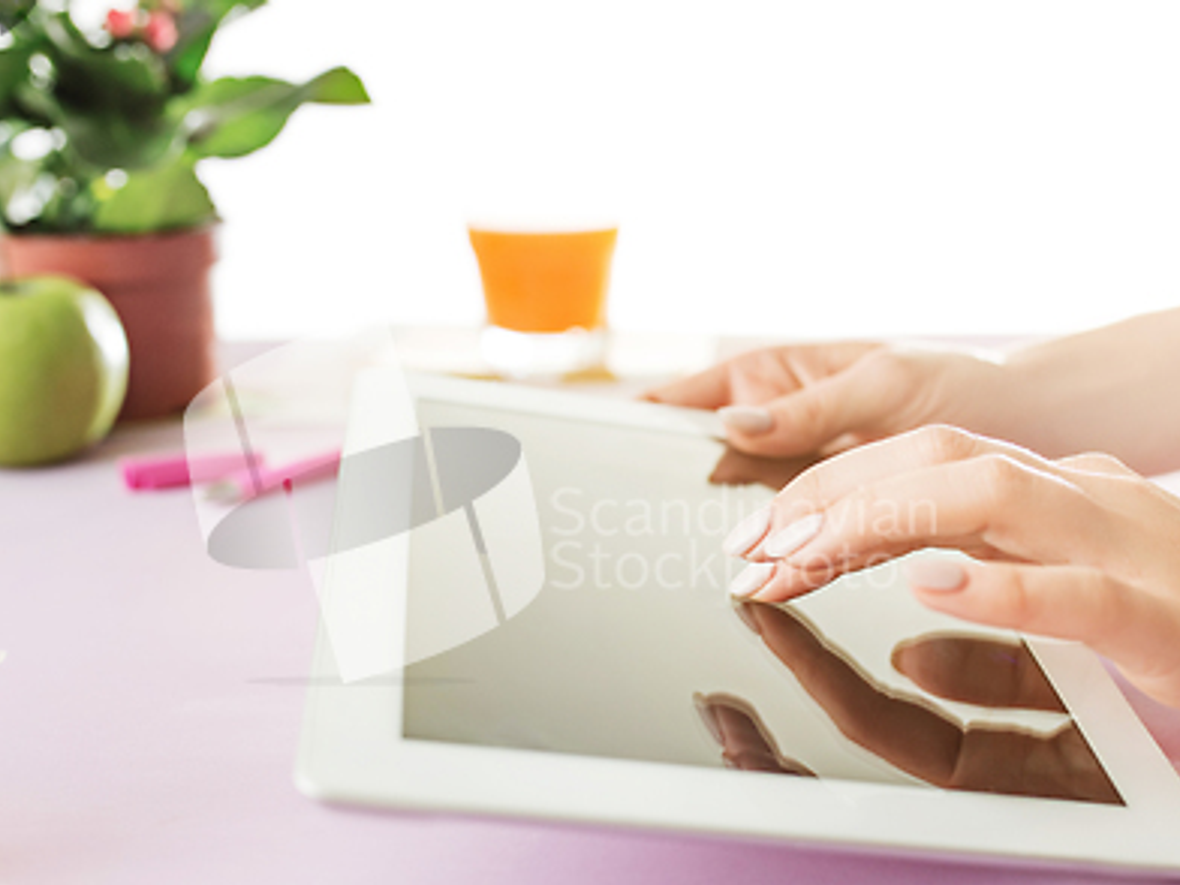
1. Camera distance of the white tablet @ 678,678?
44.9 cm or so.
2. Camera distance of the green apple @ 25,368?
64.9 cm or so.
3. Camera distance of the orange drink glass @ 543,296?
75.1 cm or so.
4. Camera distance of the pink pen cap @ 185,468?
66.0 cm or so.
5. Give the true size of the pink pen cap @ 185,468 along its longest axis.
That's around 5.1 cm.
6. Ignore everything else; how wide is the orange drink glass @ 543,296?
6.1 cm wide.
